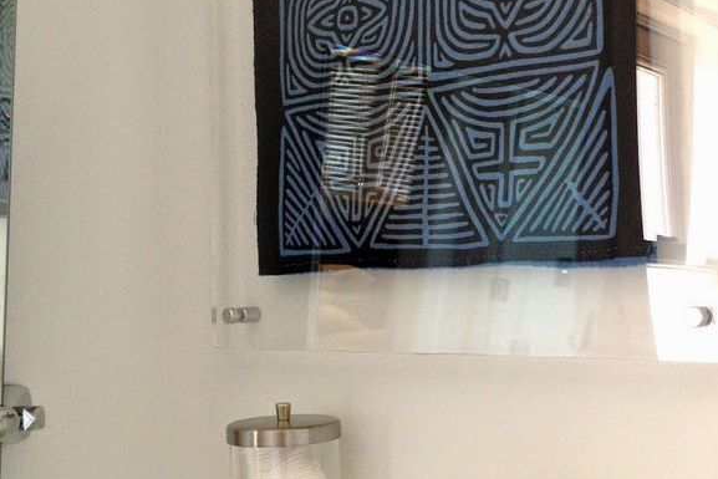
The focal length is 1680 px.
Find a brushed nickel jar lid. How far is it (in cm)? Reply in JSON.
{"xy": [283, 429], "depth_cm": 142.1}
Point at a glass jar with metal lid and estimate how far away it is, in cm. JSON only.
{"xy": [285, 473], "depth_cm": 143.8}
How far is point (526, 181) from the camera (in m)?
1.330
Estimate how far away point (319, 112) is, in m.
1.472
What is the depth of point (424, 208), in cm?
139.6
